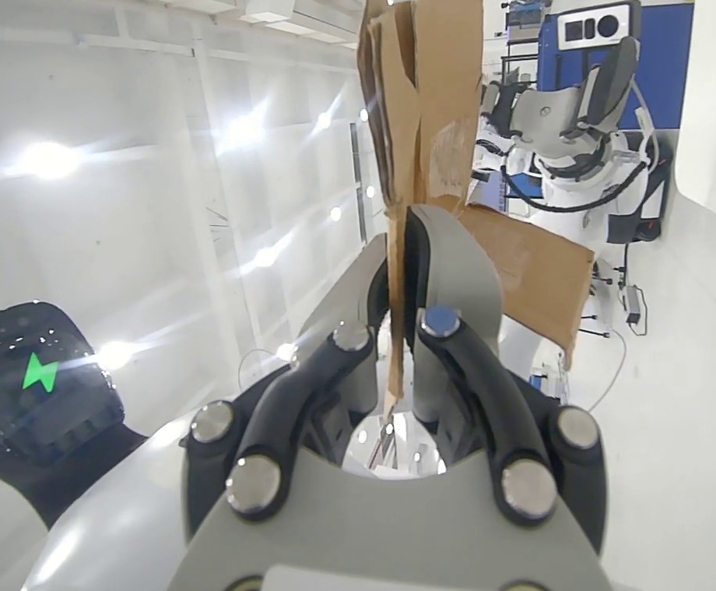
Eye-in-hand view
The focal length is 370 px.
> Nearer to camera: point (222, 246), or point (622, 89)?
point (622, 89)
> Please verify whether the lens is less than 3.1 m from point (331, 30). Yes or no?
no
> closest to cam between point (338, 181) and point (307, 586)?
point (307, 586)
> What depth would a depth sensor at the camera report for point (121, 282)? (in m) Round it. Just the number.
4.5
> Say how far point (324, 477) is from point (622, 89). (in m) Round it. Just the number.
0.3
